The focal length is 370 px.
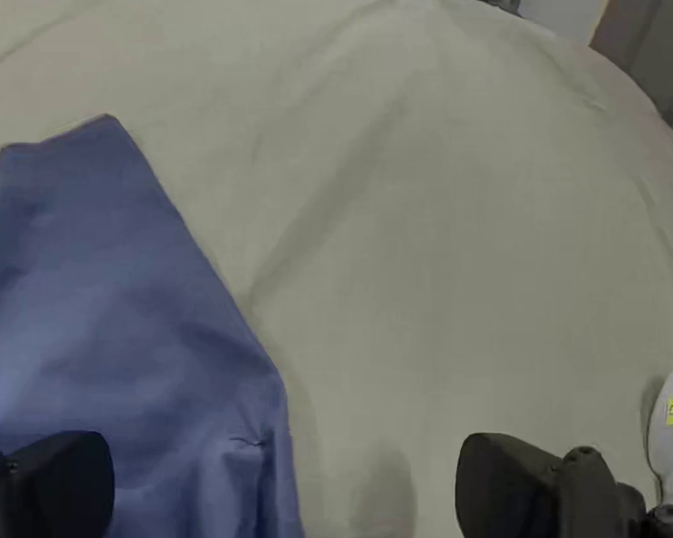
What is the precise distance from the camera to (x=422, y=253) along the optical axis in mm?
172

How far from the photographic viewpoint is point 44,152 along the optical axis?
165 mm

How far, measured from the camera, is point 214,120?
201 millimetres

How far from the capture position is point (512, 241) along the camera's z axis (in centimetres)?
18.9

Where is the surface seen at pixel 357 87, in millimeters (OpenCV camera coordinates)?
(19, -134, 250)

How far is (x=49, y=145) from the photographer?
169mm

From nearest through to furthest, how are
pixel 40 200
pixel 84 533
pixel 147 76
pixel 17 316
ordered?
pixel 84 533
pixel 17 316
pixel 40 200
pixel 147 76

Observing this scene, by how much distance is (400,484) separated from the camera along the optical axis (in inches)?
4.50

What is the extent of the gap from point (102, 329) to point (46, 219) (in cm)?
7.1

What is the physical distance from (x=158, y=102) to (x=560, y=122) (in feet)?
1.136

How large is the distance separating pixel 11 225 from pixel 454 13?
0.593 metres

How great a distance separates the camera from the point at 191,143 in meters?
0.187

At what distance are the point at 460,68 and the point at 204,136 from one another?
0.854 feet

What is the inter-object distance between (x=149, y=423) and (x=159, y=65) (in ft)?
0.834

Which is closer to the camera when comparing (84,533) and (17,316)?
(84,533)

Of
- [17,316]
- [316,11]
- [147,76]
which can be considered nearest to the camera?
[17,316]

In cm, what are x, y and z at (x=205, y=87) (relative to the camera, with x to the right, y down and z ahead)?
(-8.7, -12.6, 22.1)

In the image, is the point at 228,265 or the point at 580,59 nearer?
the point at 228,265

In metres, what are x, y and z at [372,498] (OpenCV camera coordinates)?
(0.015, 0.079, 0.110)

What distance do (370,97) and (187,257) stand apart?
0.581 feet

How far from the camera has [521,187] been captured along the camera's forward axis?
0.720 feet

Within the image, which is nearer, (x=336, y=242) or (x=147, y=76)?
(x=336, y=242)

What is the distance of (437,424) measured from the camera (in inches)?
5.07
